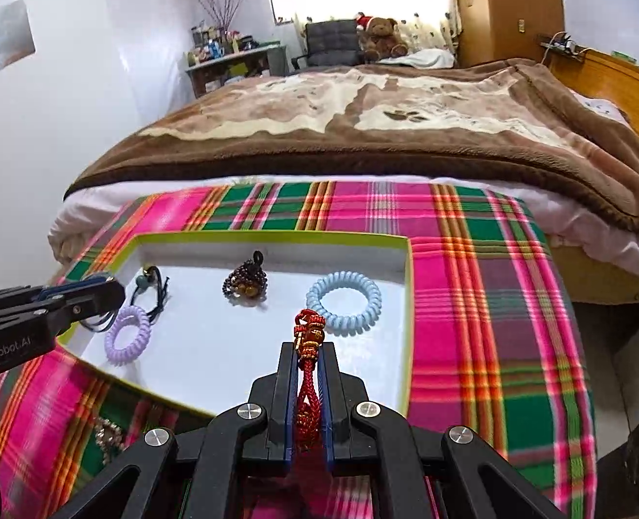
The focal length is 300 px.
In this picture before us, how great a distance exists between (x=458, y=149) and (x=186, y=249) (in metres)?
0.413

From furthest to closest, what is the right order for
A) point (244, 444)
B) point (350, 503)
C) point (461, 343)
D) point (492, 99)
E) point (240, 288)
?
point (492, 99)
point (240, 288)
point (461, 343)
point (350, 503)
point (244, 444)

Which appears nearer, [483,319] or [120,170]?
[483,319]

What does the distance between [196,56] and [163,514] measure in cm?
274.4

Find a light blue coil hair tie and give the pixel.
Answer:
(344, 302)

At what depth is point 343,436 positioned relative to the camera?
65 mm

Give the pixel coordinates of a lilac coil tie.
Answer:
(128, 327)

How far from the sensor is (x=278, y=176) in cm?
49.3

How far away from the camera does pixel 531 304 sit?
19.2cm

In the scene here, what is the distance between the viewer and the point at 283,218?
313 millimetres

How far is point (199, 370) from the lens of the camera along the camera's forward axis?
0.189 metres

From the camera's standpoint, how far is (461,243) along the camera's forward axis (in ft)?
0.820

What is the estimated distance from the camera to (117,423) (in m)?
0.158

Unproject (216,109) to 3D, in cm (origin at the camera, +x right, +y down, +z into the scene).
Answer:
(-36.3, -55.0, 94.6)

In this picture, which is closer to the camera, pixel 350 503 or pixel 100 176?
pixel 350 503

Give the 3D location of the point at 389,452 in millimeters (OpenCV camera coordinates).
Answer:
(16, 42, 56)

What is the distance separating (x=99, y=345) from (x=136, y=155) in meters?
0.614

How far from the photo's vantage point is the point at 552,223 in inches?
15.36

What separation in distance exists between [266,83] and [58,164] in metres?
1.189

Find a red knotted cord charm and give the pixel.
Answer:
(308, 378)
